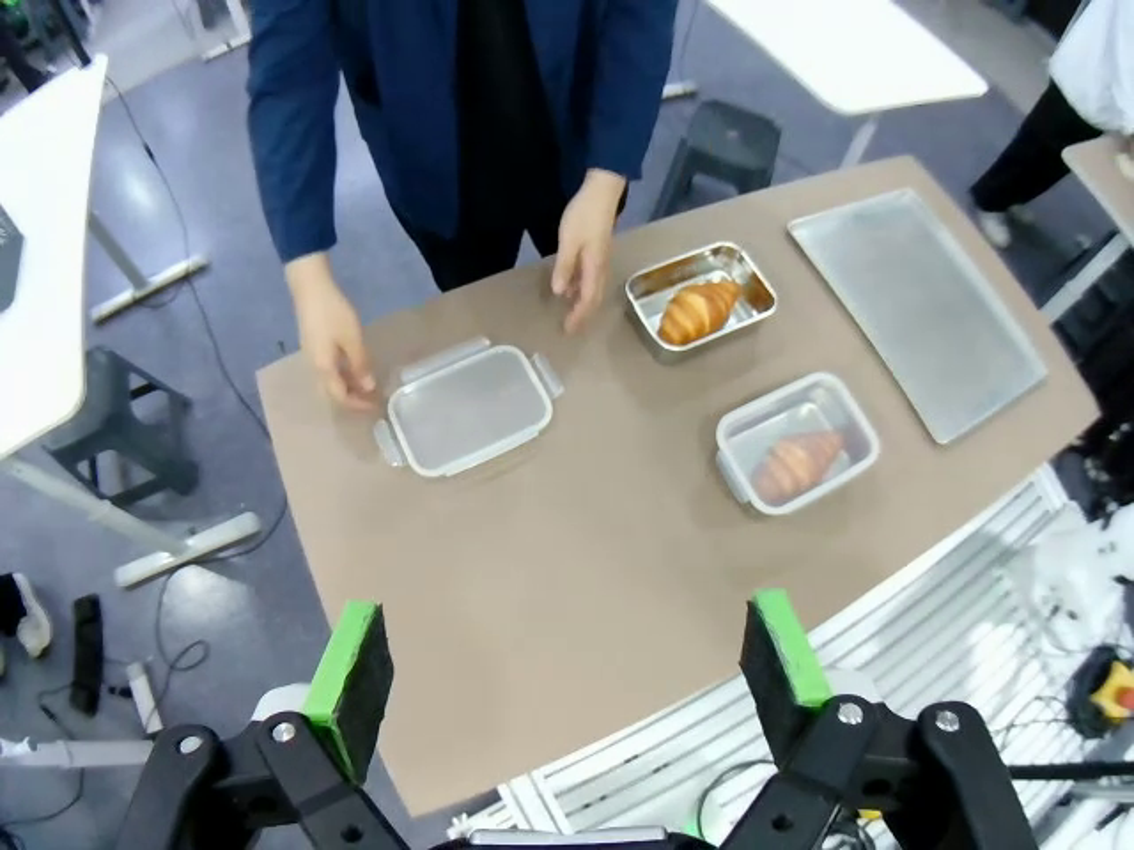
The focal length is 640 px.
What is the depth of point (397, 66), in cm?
61.1
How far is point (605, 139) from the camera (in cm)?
71.8
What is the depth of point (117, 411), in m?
1.312
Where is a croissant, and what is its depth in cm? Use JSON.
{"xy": [699, 310], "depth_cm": 79.7}
